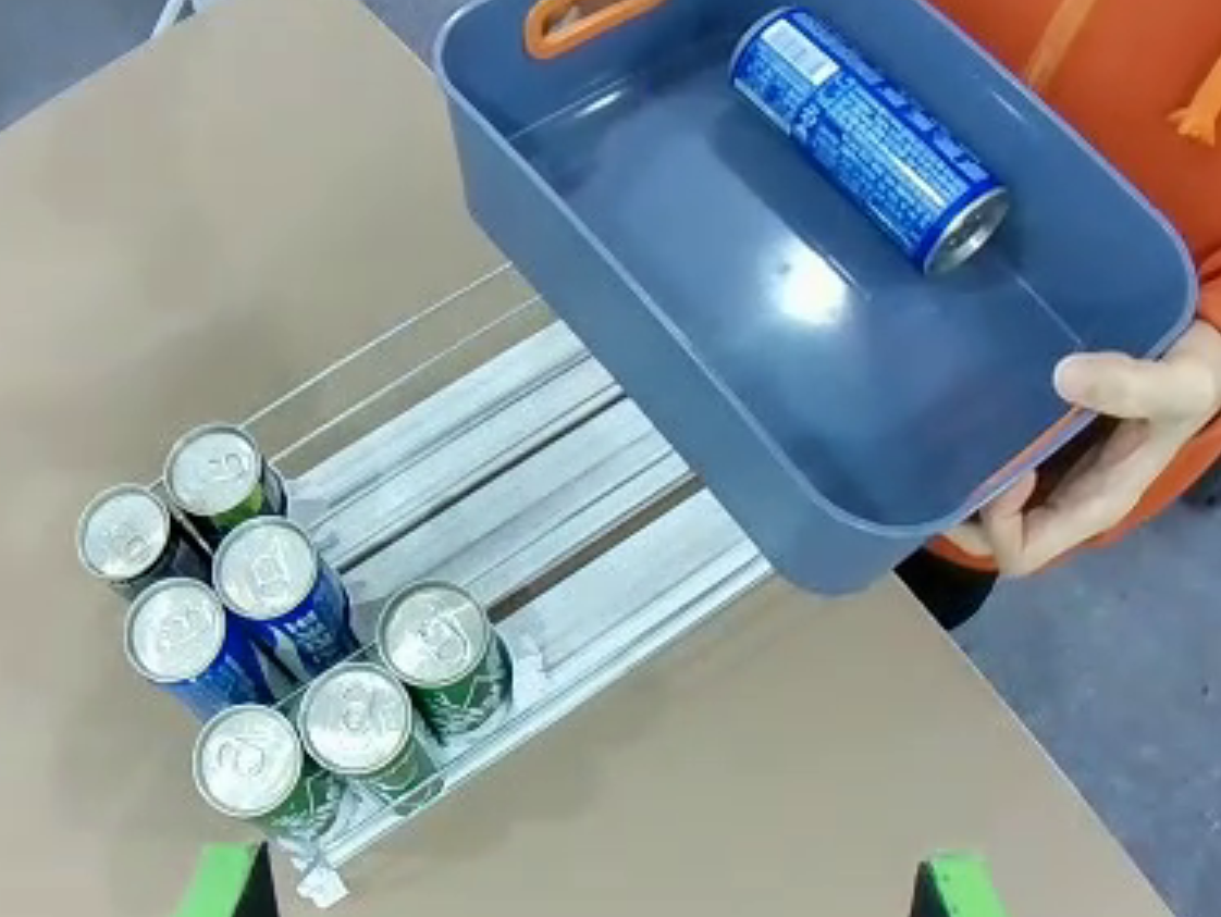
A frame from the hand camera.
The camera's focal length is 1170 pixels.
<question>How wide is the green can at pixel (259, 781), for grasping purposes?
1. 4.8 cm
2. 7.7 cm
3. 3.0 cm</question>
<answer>1</answer>
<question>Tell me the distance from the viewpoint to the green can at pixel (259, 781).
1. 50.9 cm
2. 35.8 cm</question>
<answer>1</answer>
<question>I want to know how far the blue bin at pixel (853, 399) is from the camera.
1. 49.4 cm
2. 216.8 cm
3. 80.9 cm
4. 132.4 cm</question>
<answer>1</answer>
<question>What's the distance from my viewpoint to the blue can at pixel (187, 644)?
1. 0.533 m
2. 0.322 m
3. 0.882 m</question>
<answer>1</answer>
